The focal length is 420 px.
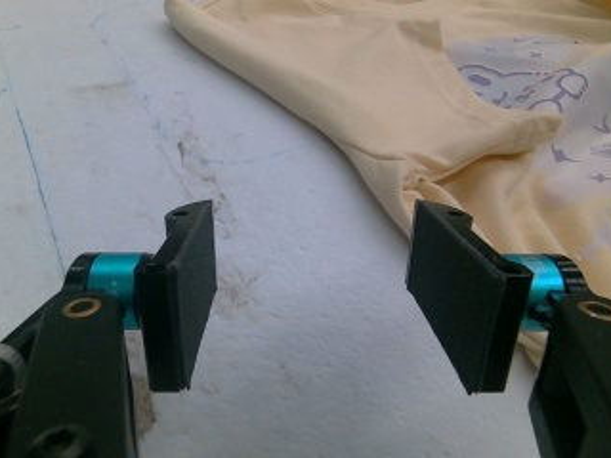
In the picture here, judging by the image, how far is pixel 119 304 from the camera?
0.225ft

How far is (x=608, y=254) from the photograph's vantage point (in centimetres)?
15.8

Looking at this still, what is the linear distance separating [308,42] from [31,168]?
17.1 centimetres

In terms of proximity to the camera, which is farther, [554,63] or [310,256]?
[554,63]

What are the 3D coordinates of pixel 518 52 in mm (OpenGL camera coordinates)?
(122, 101, -245)

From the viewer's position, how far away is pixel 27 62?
20.6cm

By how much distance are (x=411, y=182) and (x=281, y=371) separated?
0.088 meters

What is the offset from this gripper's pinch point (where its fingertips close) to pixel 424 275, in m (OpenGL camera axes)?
(0.026, -0.009, 0.013)

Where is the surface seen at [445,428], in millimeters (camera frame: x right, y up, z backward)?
(38, -55, -116)

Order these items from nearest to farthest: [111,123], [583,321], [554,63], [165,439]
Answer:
[583,321] < [165,439] < [111,123] < [554,63]

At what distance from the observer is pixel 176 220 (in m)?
0.091

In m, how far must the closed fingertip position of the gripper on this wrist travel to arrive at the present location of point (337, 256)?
0.040

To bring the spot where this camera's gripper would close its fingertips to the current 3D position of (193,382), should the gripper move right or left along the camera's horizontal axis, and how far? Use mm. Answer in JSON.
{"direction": "left", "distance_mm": 33}

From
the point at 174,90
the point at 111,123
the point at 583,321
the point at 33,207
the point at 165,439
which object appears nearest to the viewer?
the point at 583,321

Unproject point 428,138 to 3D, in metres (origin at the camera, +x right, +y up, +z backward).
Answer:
(0.056, 0.041, -0.192)

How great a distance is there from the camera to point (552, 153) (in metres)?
0.205

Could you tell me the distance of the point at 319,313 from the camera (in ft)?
0.438

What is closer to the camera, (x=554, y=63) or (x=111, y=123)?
(x=111, y=123)

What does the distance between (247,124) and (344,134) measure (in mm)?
47

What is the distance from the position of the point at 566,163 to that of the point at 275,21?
7.38 inches

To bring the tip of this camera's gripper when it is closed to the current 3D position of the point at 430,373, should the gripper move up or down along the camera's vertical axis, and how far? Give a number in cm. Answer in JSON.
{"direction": "down", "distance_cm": 4.1}

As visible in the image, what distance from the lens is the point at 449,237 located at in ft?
0.289

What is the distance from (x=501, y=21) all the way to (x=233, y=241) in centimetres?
28.0

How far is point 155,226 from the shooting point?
0.483 feet

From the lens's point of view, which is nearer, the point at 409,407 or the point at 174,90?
the point at 409,407

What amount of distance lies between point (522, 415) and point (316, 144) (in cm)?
12.9

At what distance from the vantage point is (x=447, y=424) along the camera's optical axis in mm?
117
